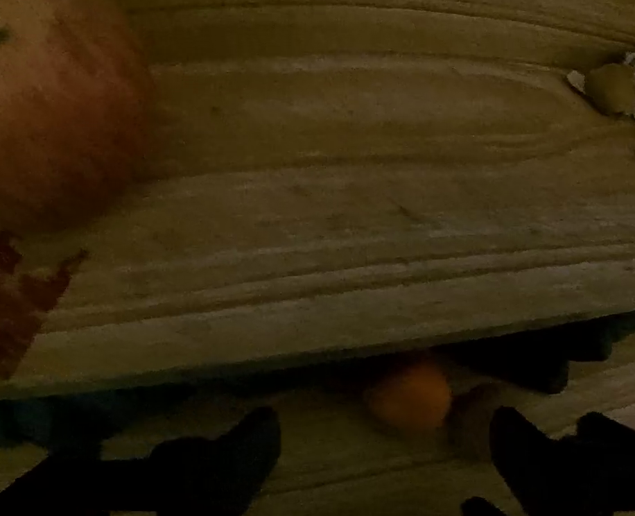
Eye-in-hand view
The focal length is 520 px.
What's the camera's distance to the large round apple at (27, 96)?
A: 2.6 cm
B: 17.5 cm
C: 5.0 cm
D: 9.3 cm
D
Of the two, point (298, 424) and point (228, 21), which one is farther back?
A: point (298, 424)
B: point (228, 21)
A
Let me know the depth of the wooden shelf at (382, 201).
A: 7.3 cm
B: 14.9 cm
B
